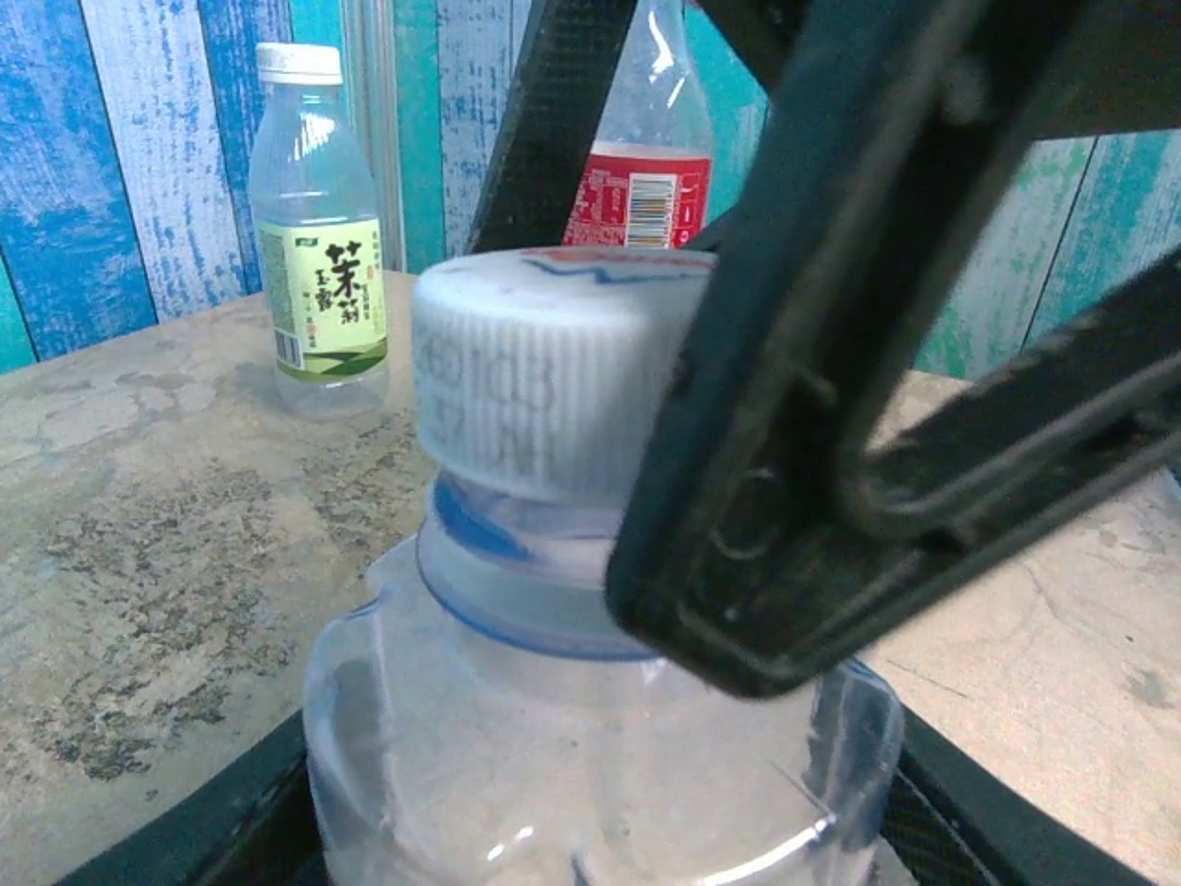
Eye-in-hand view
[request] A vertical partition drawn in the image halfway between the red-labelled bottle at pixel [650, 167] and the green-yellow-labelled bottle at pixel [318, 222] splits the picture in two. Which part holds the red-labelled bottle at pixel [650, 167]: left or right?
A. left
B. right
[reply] B
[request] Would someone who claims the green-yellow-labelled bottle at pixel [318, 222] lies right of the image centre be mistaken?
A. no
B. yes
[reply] B
